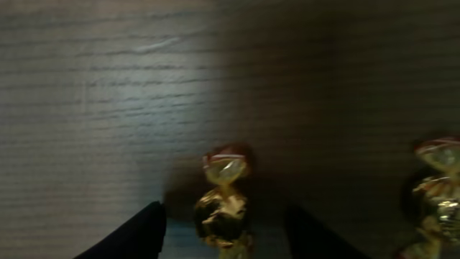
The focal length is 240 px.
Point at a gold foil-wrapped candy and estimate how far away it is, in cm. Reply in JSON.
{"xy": [221, 216], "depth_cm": 8.9}
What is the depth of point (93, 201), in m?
0.10
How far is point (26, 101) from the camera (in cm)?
9.4
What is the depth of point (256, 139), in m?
0.10
